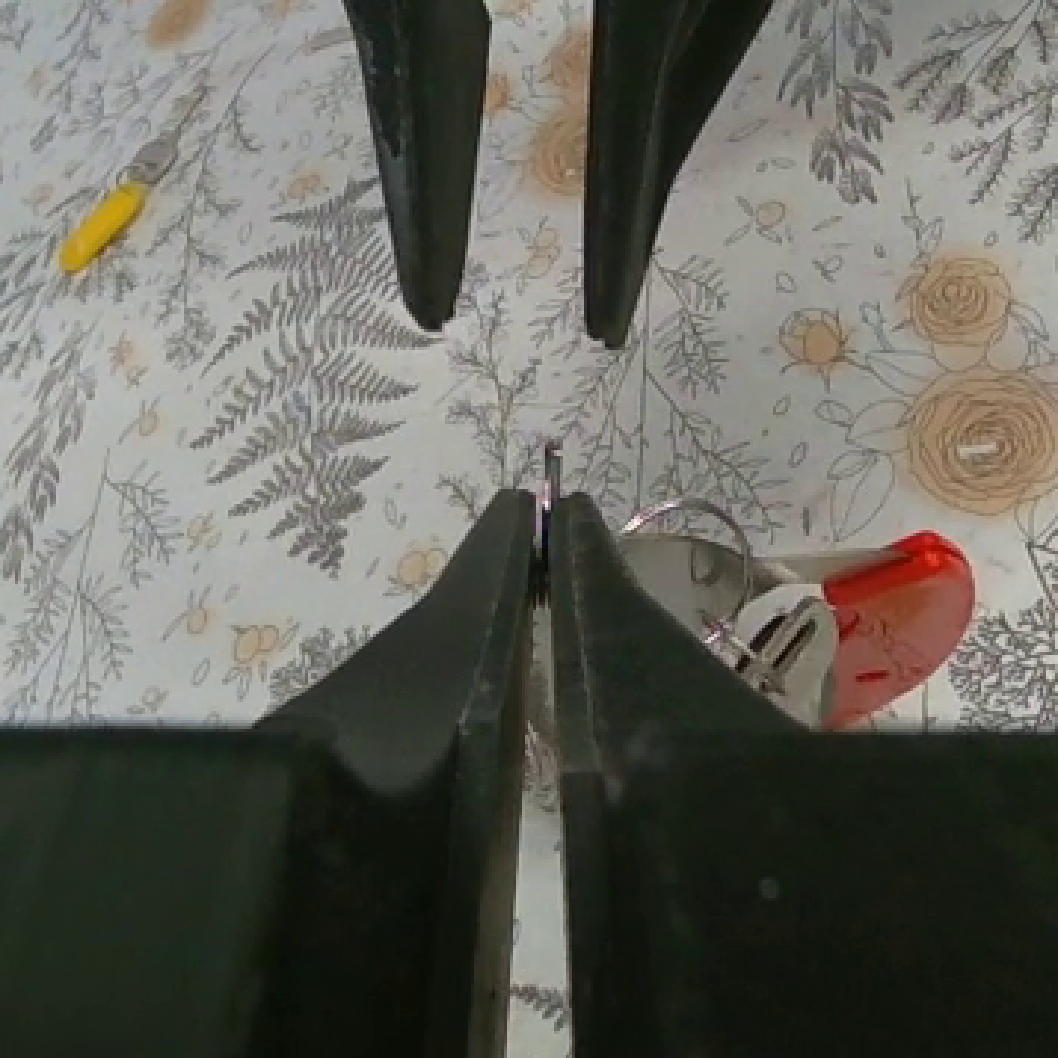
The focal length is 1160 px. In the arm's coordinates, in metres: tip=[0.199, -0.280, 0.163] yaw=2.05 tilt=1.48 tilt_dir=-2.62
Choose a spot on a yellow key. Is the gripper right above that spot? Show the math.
Yellow key: at (102, 226)
Going straight down, the gripper lands at: (827, 781)
Gap right in the picture ≈ -0.271 m
Gap up in the picture ≈ 0.252 m
Picture right, in the arm's axes = (cos(yaw), sin(yaw)) = (cos(2.05), sin(2.05)) = (-0.461, 0.887)
Picture up, in the arm's axes = (-sin(yaw), cos(yaw)) = (-0.887, -0.461)
Move = gap right × picture right + gap up × picture up = -0.271 × (-0.461, 0.887) + 0.252 × (-0.887, -0.461) = (-0.099, -0.357) m
Goal = tip + move = (0.199, -0.280) + (-0.099, -0.357) = (0.100, -0.637) m
Distance to move = √((-0.099)² + (-0.357)²) = 0.370 m
Lined up (within 0.02 m)? 0.370 ≥ 0.02, so no
